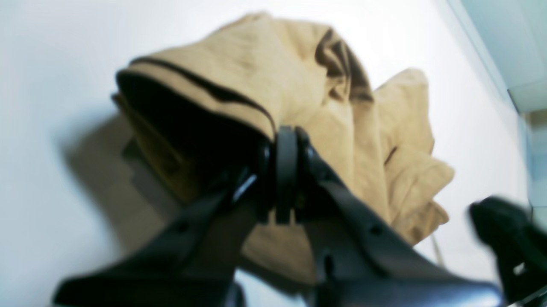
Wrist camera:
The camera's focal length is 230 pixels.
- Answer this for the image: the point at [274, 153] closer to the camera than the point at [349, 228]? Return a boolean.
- False
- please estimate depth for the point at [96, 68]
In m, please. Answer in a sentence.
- It's roughly 0.141 metres from the lens.
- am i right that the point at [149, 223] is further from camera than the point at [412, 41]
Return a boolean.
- False
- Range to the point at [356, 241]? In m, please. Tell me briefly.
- Somewhere near 0.060 metres.
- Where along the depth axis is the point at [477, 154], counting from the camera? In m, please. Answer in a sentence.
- I'd say 0.415 metres.
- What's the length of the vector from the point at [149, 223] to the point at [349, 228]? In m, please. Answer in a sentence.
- It's about 0.125 metres.
